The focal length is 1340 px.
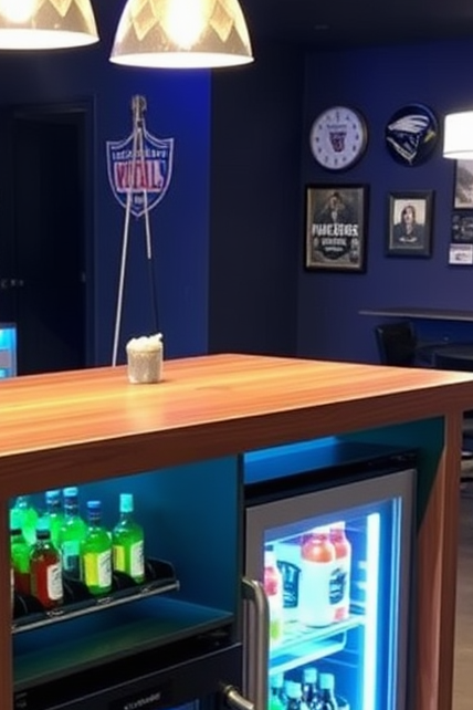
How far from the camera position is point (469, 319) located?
8257 mm

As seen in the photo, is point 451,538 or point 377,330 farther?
point 377,330

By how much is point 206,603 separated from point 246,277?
6421 mm

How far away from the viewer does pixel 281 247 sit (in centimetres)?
915

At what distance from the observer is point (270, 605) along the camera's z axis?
274 cm

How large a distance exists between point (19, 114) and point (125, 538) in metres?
7.17

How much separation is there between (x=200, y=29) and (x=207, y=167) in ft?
18.7

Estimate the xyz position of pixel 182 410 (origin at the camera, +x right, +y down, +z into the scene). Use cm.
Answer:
(-10, 10, 247)

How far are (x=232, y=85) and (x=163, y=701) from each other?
6.68m

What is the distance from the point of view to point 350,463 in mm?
2753

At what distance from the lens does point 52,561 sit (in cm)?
230

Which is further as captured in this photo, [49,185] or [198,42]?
[49,185]

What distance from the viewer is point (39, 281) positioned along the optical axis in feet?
32.1

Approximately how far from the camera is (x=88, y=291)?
8.98 metres

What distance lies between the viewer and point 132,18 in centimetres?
283

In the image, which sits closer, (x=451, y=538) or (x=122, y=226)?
(x=451, y=538)

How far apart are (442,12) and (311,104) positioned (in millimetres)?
1840

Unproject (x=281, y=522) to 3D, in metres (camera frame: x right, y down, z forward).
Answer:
(0.09, 0.32, 2.58)

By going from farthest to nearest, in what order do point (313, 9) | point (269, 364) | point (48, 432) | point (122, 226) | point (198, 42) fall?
point (122, 226), point (313, 9), point (269, 364), point (198, 42), point (48, 432)

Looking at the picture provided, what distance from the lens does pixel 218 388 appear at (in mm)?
2822

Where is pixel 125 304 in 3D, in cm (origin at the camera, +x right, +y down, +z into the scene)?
(-73, -33, 883)

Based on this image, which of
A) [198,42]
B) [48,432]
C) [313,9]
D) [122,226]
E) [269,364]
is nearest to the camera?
[48,432]

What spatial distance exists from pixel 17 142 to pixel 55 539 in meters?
7.32
